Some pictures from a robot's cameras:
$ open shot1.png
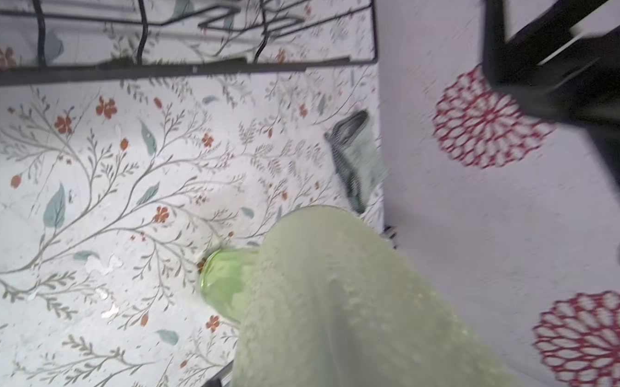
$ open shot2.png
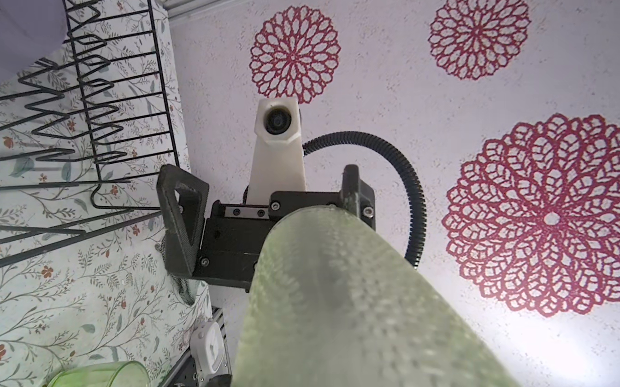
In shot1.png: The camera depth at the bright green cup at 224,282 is 10.8 inches.
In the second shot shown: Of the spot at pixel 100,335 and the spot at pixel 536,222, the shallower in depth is the spot at pixel 100,335.
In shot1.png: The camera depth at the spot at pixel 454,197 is 27.8 inches.
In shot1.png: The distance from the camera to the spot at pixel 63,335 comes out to 7.5 inches.
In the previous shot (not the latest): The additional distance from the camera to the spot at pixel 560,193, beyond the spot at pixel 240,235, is 10.9 inches.
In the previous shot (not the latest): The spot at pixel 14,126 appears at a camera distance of 6.7 inches.
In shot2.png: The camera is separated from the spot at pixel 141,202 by 19.4 inches.
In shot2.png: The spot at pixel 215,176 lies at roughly 31.2 inches from the camera.
